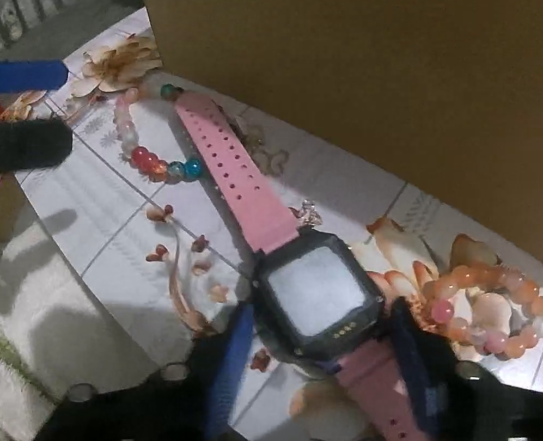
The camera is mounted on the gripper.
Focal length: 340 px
(1) Tell me how much more distant the flowered worktop at <116, 216> is than the pink watch at <318, 298>.
1. 8.6 cm 2. 3.1 cm 3. 4.3 cm 4. 6.1 cm
Solution: 3
(2) For the log: distance between the cardboard box at <432, 85> and the point at <228, 152>?
1. 5.3 cm 2. 3.0 cm 3. 9.5 cm 4. 1.7 cm
Solution: 3
(3) Depth comparison between the cardboard box at <432, 85> and the point at <87, 129>: which is farther?
1. the point at <87, 129> 2. the cardboard box at <432, 85>
Solution: 1
(4) Estimate how far from the lens the point at <470, 171> is.
1. 61.9 cm 2. 20.5 cm 3. 35.6 cm 4. 11.8 cm
Solution: 4
(5) what is distance of the point at <221, 307> to the camera
1. 2.8 cm 2. 4.7 cm 3. 7.8 cm 4. 13.0 cm
Solution: 4
(6) Straight-line distance, the point at <221, 307> to the pink watch at <318, 298>?
1. 1.2 cm 2. 4.1 cm 3. 2.2 cm
Solution: 2
(7) Checking: how far is the point at <228, 152> from my camera right now?
1. 23.5 cm 2. 15.6 cm
Solution: 2
